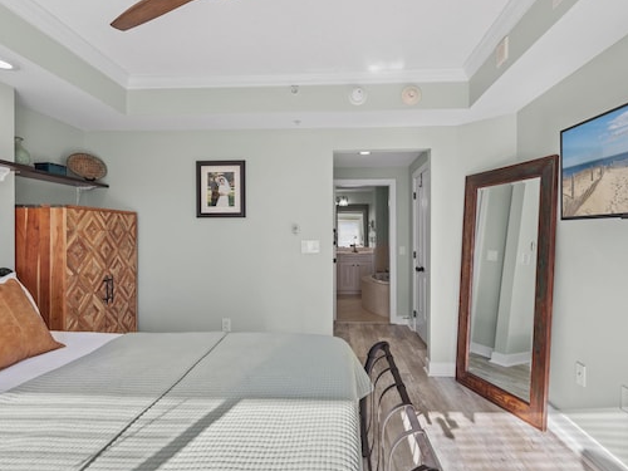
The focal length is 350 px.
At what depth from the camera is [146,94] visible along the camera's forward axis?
2.95 meters

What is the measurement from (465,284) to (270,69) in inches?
94.7

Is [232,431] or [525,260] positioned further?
[525,260]

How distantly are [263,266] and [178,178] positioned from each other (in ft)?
3.83

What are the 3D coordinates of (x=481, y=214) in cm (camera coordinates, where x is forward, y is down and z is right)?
(294, -18, 142)

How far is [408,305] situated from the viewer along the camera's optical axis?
5.08 meters

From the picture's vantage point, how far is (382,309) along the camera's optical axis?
5.59 m

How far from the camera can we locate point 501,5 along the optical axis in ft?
6.45

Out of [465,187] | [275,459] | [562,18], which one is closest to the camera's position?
[275,459]

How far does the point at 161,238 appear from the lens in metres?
3.42

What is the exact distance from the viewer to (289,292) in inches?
133

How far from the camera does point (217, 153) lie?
336 centimetres

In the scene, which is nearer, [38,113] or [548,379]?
[548,379]

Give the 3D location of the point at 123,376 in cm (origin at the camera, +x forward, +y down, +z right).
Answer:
(148, 58, -78)

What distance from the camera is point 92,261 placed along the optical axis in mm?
2729

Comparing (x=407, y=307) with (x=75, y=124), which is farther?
(x=407, y=307)

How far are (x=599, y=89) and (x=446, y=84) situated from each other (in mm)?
1103

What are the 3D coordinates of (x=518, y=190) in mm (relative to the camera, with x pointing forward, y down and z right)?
(2619, -343, 1547)

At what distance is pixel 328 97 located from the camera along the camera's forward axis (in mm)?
2851

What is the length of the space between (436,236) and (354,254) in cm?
424

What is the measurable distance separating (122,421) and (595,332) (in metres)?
2.37

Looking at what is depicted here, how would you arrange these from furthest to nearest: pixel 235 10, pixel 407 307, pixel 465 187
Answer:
pixel 407 307, pixel 465 187, pixel 235 10

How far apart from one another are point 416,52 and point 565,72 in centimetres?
95
